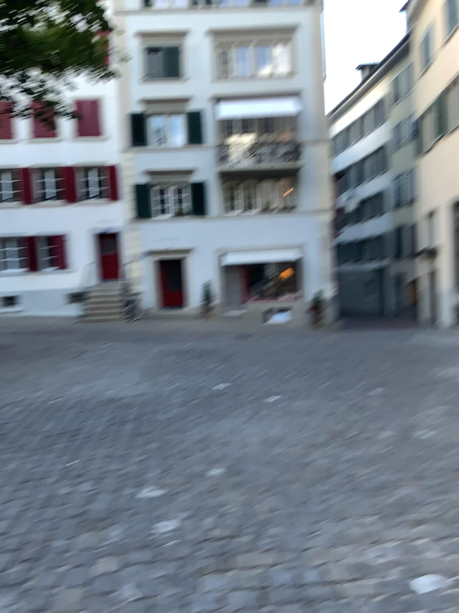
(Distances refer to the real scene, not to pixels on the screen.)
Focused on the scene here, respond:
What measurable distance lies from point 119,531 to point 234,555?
65 cm

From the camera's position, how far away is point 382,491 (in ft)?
10.1

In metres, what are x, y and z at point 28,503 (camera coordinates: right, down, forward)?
(-1.19, 1.21, 3.01)

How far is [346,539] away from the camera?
8.30 feet

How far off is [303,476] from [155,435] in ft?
4.57

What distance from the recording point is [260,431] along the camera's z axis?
4336mm

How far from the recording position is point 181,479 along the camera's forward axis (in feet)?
10.9

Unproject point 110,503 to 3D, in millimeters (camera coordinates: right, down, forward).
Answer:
(-698, 1195, 2984)

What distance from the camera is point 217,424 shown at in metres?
4.52

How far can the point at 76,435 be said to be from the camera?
422 centimetres

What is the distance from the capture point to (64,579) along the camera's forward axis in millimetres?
2270

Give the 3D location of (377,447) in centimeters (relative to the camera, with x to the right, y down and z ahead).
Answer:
(114, 113, 386)

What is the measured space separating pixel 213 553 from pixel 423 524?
1.13 m

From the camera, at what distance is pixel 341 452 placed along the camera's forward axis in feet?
12.5

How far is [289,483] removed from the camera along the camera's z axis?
323cm
